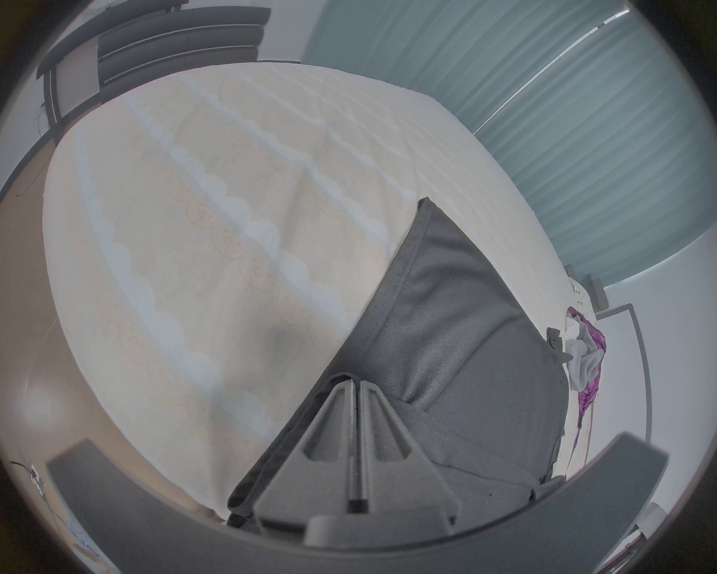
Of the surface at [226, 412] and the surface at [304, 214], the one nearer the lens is the surface at [226, 412].
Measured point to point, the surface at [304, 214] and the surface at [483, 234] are 27 centimetres apart.
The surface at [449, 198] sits 25 centimetres from the camera.
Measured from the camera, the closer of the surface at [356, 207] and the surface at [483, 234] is the surface at [356, 207].
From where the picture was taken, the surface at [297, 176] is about 14 centimetres away.
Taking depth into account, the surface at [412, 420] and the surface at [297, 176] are 20 centimetres apart.
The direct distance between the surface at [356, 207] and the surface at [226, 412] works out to 17 centimetres.
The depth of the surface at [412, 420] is 11 centimetres.
